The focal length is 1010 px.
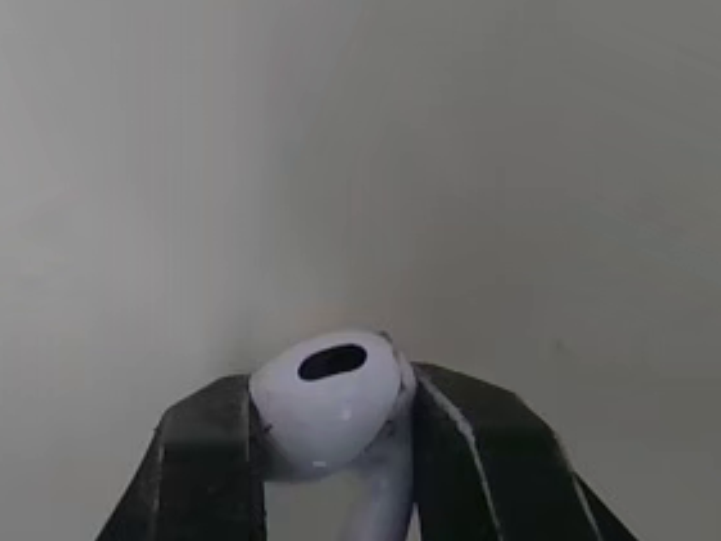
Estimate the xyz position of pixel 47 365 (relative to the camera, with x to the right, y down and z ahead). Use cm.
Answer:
(-3.4, 1.0, 10.7)

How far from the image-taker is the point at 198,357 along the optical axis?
0.351 feet

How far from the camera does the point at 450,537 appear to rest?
80mm

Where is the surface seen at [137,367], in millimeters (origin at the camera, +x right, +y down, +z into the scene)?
(-24, 11, 107)

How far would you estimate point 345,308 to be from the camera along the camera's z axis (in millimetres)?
106

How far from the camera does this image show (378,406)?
0.299ft

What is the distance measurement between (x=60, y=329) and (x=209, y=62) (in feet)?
0.108

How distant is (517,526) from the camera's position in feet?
0.231

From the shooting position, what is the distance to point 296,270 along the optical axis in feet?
0.343

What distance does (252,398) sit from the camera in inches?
3.49

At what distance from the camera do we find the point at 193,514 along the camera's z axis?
71 millimetres

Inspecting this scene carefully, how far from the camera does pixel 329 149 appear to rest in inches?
3.96

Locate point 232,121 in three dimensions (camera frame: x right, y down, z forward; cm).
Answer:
(-1.3, -1.5, 9.9)

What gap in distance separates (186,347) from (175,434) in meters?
0.028
